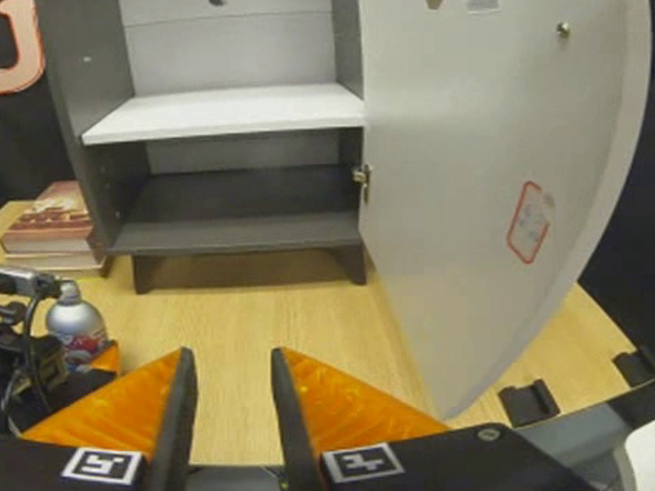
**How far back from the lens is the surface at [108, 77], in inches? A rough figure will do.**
22 inches.

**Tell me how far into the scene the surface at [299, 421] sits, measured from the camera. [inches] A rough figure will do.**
It's roughly 4 inches from the lens.

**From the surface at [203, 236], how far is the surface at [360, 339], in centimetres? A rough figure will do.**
It comes to 29 centimetres.

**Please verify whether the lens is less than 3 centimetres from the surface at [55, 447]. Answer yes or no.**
No.

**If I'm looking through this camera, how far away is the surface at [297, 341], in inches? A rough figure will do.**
Roughly 22 inches from the viewpoint.

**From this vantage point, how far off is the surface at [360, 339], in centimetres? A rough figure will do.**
Depth: 56 centimetres.

